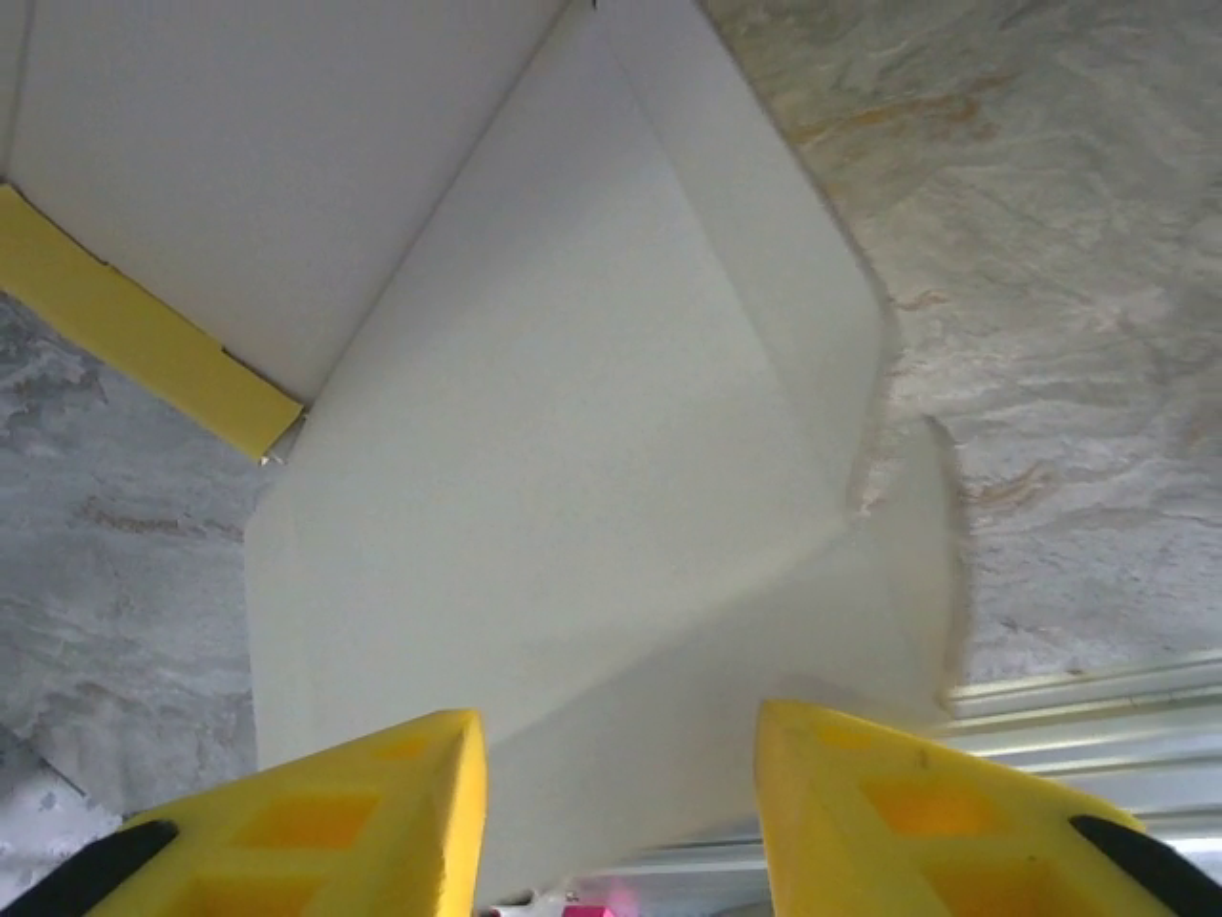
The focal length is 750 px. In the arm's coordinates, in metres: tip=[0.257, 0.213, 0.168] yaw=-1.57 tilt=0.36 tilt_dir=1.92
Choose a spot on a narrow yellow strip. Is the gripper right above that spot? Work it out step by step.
Narrow yellow strip: at (90, 304)
Where the gripper would land: (794, 309)
Gap right in the image ≈ -0.256 m
Gap up in the image ≈ -0.017 m
Image right, in the arm's axes = (cos(yaw), sin(yaw)) = (cos(-1.57), sin(-1.57)) = (0.001, -1.000)
Image up, in the arm's axes = (-sin(yaw), cos(yaw)) = (1.000, 0.001)
Move = gap right * image right + gap up * image up = -0.256 * (0.001, -1.000) + (-0.017) * (1.000, 0.001) = (-0.017, 0.256) m
Goal = tip + move = (0.257, 0.213) + (-0.017, 0.256) = (0.240, 0.469) m
Length of the move = sqrt((-0.017)^2 + 0.256^2) = 0.257 m
Lined up (within 0.02 m)? 0.257 >= 0.02, so no
